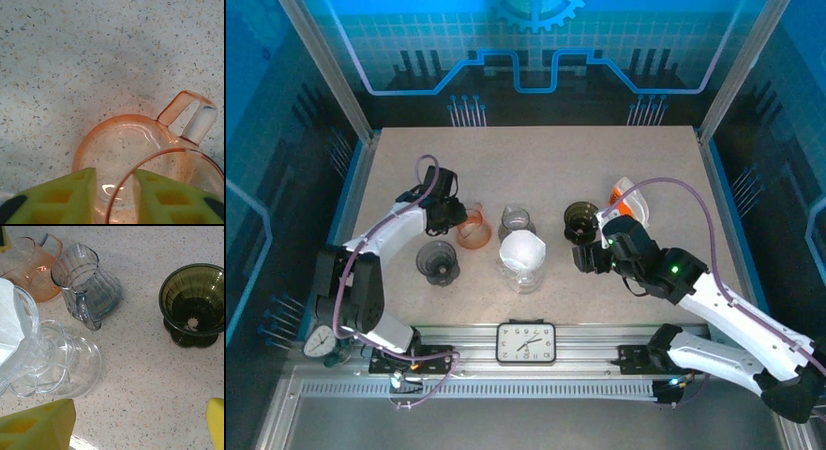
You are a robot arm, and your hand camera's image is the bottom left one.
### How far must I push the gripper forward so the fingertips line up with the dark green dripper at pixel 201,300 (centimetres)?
~21.4 centimetres

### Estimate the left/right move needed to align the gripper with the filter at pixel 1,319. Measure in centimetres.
Left 14.5 centimetres

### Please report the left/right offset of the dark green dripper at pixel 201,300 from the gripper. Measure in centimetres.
Right 9.7 centimetres

